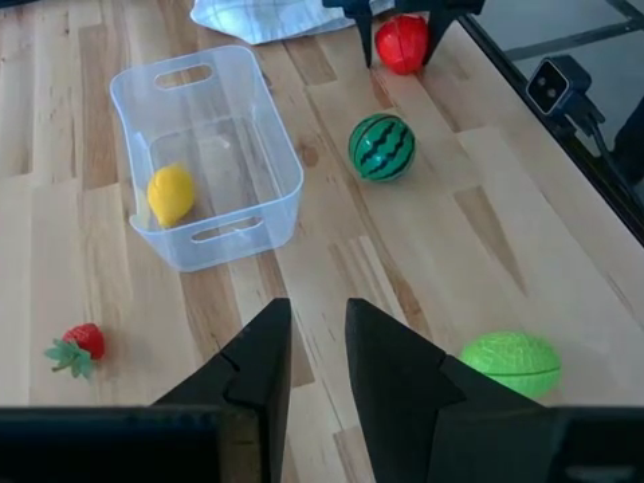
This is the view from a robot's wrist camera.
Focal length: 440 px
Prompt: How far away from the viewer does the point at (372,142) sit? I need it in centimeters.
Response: Around 40.4 cm

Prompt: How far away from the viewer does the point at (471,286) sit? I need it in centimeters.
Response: Around 38.6 cm

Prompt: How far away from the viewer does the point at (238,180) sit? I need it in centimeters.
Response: Around 43.8 cm

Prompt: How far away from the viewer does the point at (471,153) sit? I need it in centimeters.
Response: Around 46.1 cm

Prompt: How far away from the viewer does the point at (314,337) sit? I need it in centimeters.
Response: Around 35.8 cm

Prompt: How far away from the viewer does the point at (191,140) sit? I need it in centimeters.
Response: Around 46.5 cm

